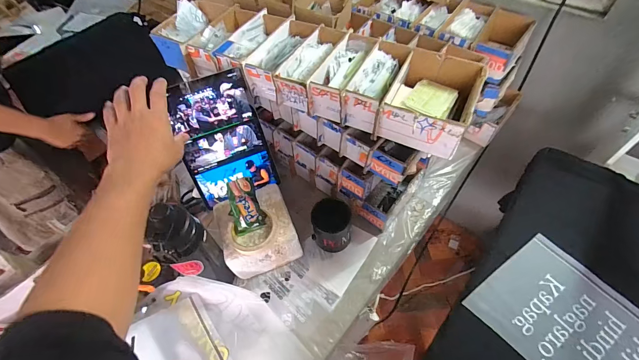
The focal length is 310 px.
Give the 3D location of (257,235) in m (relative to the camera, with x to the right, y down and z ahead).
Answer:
(-0.119, 0.106, 0.587)

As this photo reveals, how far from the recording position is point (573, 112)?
813mm

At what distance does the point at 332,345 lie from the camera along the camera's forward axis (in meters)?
0.57

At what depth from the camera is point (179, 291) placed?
0.62m

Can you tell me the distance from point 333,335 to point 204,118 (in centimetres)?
47.1

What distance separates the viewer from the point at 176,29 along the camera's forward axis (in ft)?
2.19

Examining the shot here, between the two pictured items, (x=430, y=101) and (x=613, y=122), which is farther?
(x=613, y=122)

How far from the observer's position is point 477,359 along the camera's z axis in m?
0.44

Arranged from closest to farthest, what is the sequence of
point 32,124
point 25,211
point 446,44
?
point 446,44
point 32,124
point 25,211

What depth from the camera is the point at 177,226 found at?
1.490ft

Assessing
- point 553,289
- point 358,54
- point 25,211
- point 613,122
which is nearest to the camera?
point 553,289

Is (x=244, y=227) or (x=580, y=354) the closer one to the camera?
(x=580, y=354)

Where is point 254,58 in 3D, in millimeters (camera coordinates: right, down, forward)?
(-119, -221, 563)

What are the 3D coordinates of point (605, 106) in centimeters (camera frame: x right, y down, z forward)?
(70.2, -18.1, 75.6)

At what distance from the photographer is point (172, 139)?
0.44m

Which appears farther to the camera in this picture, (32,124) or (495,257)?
(32,124)

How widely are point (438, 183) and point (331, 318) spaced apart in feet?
1.33

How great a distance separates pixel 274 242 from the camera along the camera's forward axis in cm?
57.3

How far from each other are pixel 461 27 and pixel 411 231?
1.597 ft

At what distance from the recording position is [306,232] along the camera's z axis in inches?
27.44

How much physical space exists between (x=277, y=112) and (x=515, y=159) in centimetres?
79.4

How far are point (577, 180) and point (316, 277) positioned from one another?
0.53 m

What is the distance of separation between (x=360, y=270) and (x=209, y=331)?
1.017ft
